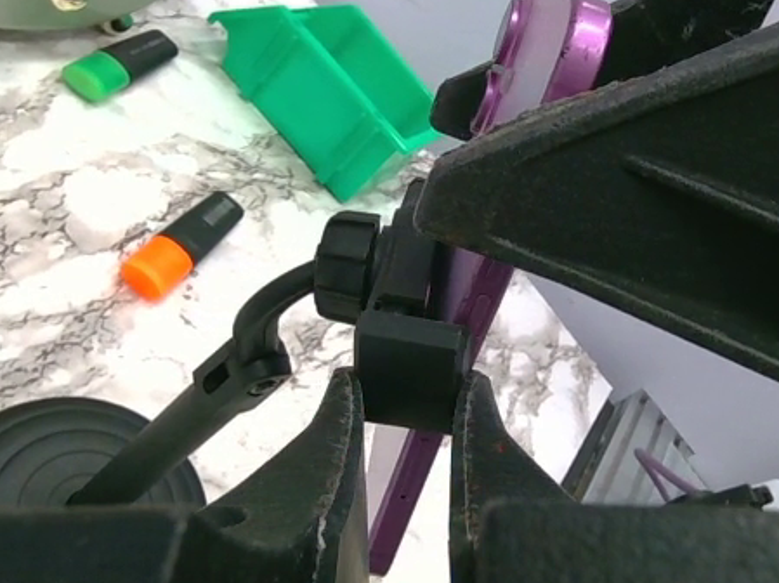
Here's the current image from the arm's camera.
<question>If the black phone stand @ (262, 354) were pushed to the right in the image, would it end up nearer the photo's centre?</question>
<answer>yes</answer>
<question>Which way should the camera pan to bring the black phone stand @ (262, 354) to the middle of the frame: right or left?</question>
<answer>left</answer>
